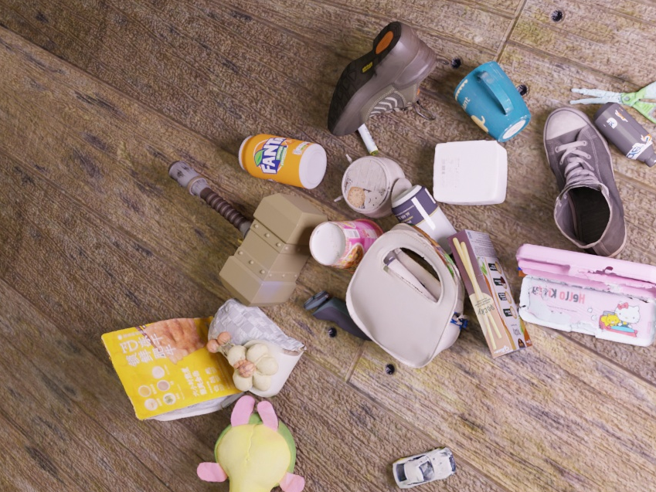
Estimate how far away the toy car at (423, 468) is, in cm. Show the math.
Edges: (393, 477), (455, 460)
Real span across the line of sight ≈ 10.0 cm
Apparent span = √((455 − 393)² + (477 − 460)²) = 64 px
Focal length ≈ 710 px
Distance from the camera = focal length × real span ÷ apparent span = 710 × 10.0 ÷ 64 = 110.9 cm
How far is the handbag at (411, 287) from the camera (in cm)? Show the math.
Edges: (365, 253), (454, 342)
Real span across the line of sight ≈ 19.6 cm
Apparent span = √((454 − 365)² + (342 − 253)²) = 126 px
Distance from the camera = focal length × real span ÷ apparent span = 710 × 19.6 ÷ 126 = 110.4 cm
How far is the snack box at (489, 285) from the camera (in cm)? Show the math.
Edges: (463, 230), (511, 352)
Real span across the line of sight ≈ 19.6 cm
Apparent span = √((511 − 463)² + (352 − 230)²) = 131 px
Distance from the camera = focal length × real span ÷ apparent span = 710 × 19.6 ÷ 131 = 106.2 cm
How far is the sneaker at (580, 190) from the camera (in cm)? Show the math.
Edges: (571, 107), (595, 254)
Real span across the line of sight ≈ 21.3 cm
Apparent span = √((595 − 571)² + (254 − 107)²) = 149 px
Distance from the camera = focal length × real span ÷ apparent span = 710 × 21.3 ÷ 149 = 101.5 cm
